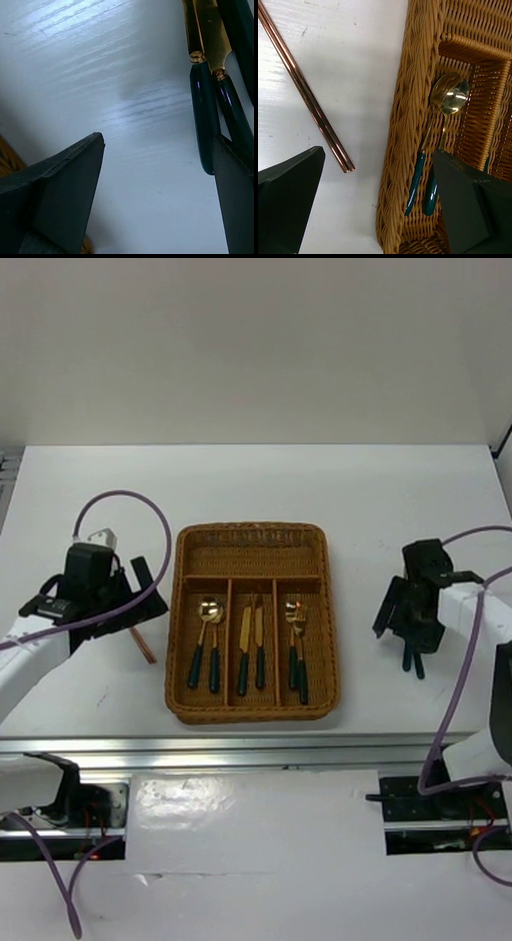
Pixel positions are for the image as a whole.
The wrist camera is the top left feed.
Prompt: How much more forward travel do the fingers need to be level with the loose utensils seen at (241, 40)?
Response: 2.5 cm.

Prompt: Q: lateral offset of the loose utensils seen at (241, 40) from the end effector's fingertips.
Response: Right: 4.2 cm.

